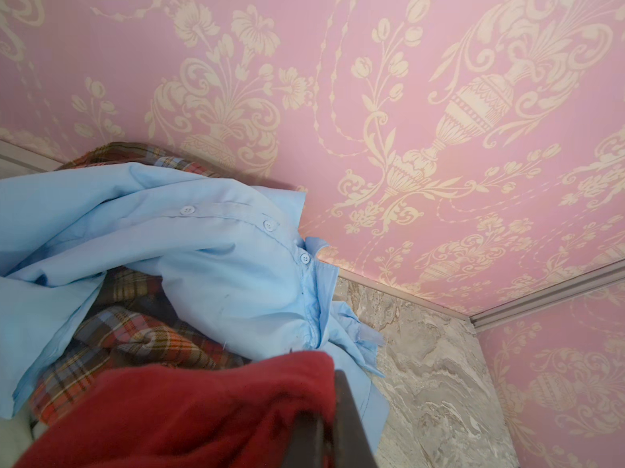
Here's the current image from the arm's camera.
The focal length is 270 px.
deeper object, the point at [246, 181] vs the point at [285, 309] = point at [246, 181]
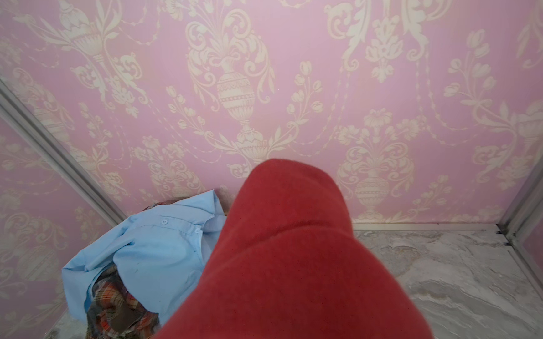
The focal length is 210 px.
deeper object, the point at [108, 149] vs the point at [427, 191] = point at [108, 149]
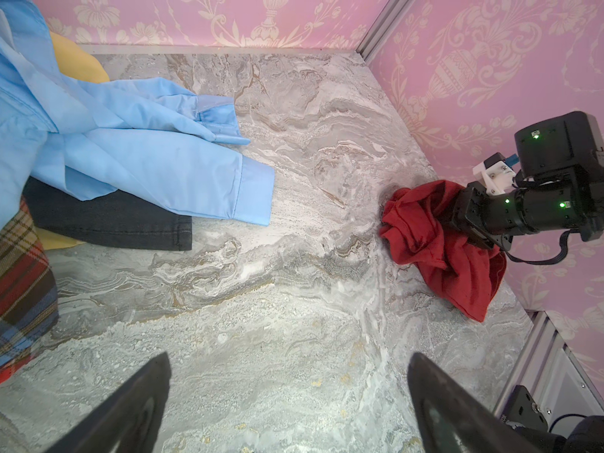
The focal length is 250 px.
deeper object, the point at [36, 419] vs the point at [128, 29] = point at [128, 29]
